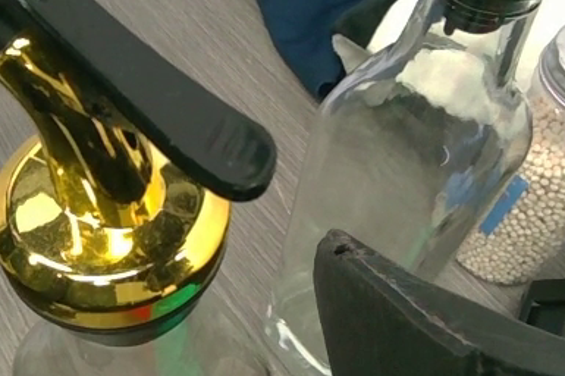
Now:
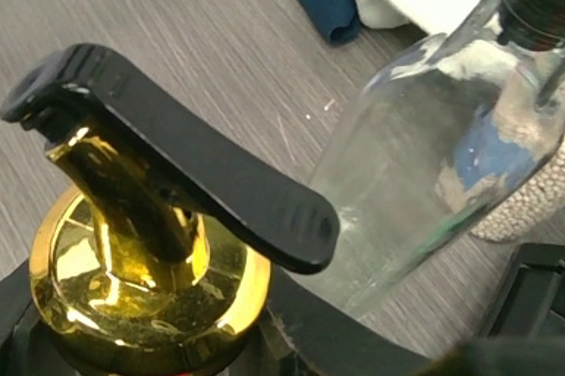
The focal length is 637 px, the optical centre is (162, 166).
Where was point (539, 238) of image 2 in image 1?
[549, 276]
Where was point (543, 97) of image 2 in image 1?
[499, 81]
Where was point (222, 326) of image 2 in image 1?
moved
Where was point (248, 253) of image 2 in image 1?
moved
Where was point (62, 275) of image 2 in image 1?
moved
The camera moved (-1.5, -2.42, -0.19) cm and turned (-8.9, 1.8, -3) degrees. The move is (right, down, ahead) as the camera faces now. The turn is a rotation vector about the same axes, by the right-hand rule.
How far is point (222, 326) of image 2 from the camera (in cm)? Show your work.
In image 1: it moved, so can't triangulate
Depth ≈ 9.1 cm
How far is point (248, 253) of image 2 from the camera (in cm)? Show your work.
In image 1: it moved, so can't triangulate
Depth ≈ 9.5 cm
